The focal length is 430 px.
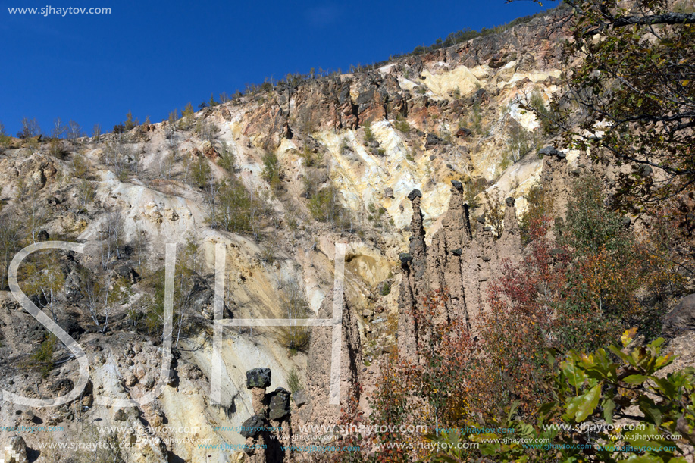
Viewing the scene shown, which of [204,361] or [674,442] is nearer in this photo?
[674,442]

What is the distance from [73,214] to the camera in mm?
33344

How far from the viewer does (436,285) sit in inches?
770

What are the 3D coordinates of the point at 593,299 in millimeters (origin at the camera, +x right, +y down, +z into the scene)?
(8904, 2473, 15711)

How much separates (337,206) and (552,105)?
3828 centimetres

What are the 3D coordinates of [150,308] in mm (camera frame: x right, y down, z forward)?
(-10894, 4274, 23953)

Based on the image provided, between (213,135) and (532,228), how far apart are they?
1587 inches

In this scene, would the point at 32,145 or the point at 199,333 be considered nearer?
the point at 199,333

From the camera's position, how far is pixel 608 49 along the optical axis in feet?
23.7

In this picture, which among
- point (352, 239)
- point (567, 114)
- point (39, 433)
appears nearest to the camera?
point (567, 114)

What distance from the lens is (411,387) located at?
35.7 feet

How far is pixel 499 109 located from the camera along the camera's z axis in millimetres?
55125

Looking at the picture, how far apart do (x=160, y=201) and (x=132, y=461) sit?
25370 mm

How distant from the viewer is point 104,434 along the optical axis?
15.9 meters

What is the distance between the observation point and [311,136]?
55.9 m

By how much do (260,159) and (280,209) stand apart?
29.2ft

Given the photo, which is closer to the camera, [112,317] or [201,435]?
[201,435]

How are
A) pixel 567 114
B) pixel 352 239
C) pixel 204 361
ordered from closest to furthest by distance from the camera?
pixel 567 114, pixel 204 361, pixel 352 239

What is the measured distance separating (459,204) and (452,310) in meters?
7.39

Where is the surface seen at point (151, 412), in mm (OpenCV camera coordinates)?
(-8120, 7493, 17922)

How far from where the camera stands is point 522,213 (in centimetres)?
3616

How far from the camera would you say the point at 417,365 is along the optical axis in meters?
13.8

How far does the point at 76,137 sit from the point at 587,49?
54370mm
